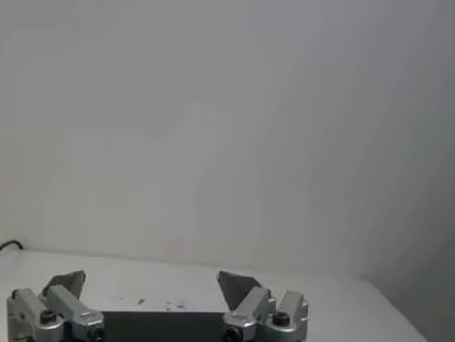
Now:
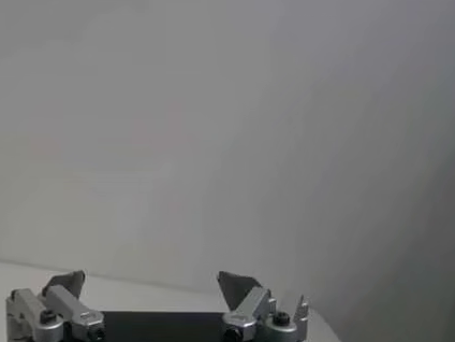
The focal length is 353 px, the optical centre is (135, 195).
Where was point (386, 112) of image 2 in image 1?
[439, 68]
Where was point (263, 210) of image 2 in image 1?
[306, 183]
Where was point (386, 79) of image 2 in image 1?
[437, 31]
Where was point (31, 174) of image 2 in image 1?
[74, 167]
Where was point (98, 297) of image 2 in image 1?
[146, 279]
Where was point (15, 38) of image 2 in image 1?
[47, 38]
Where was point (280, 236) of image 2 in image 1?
[326, 208]
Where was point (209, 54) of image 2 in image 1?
[239, 30]
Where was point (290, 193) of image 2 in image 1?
[334, 163]
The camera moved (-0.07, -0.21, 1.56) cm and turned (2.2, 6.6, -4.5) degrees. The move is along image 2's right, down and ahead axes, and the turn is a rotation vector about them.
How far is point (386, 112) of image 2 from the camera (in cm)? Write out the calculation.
In image 1: (439, 68)
Lens distortion: small
With the camera's turn undone = (439, 68) rotated by (-2.2, -6.6, 4.5) degrees = (379, 113)
Parallax in x = 379 - 386 = -7 px, too small to triangulate
Depth: about 52.9 cm
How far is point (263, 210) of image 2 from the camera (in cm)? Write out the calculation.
In image 1: (306, 183)
Lens distortion: small
With the camera's turn undone = (306, 183) rotated by (-2.2, -6.6, 4.5) degrees = (258, 208)
Parallax in x = 258 - 263 = -5 px, too small to triangulate
Depth: about 57.6 cm
